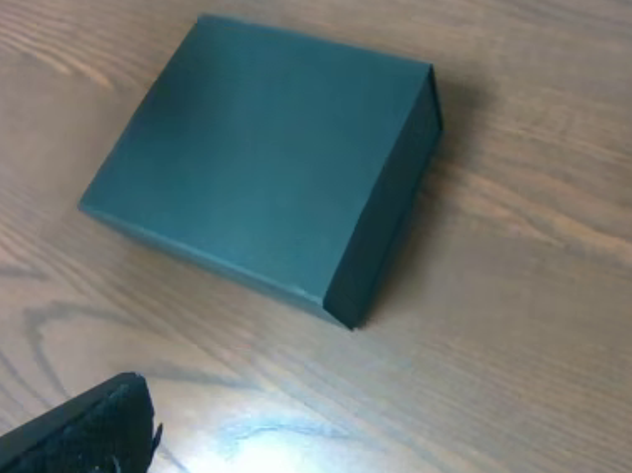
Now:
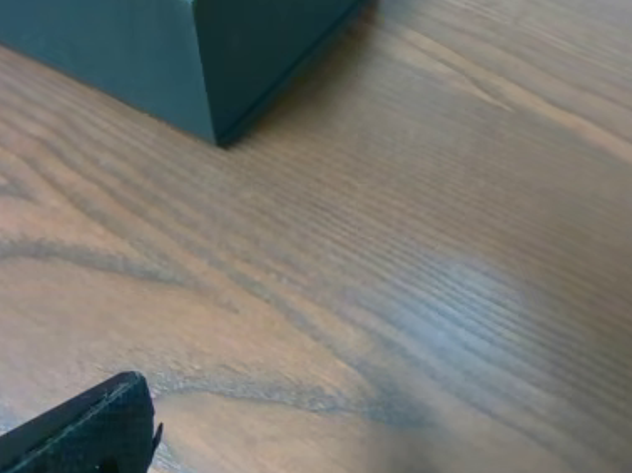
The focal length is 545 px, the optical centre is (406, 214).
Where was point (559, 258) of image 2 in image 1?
[600, 384]
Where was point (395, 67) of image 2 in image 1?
[465, 220]
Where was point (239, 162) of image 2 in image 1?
[370, 338]
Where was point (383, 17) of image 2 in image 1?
[449, 165]
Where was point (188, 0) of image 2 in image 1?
[318, 303]
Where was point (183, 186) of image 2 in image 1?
[339, 364]
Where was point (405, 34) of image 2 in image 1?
[468, 180]
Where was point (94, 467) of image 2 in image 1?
on the gripper
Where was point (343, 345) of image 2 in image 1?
[456, 470]
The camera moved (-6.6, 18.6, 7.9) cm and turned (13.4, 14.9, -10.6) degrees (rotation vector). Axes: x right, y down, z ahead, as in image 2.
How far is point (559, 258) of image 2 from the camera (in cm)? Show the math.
Match in image 1: (600, 384)
Lens distortion: small
Corrected for the turn = (600, 384) rotated by (-13.4, -14.9, 10.6) degrees = (416, 547)
Shift in y = 547 − 258 = 289 px
Pixels from centre = 547 − 214 = 333 px
Depth = (focal length × move down − pixels from centre × move ahead) ÷ shift = (545 × 18.6 − 333 × 7.9) ÷ 289 = (10137 − 2630.7) ÷ 289 = 7506.3 ÷ 289 = 26.0 cm
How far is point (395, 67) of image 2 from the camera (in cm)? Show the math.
Match in image 1: (465, 220)
Lens distortion: small
Corrected for the turn = (465, 220) rotated by (-13.4, -14.9, 10.6) degrees = (308, 348)
Shift in y = 348 − 67 = 281 px
Pixels from centre = 348 − 214 = 134 px
Depth = (focal length × move down − pixels from centre × move ahead) ÷ shift = (545 × 18.6 − 134 × 7.9) ÷ 281 = (10137 − 1058.6) ÷ 281 = 9078.4 ÷ 281 = 32.3 cm
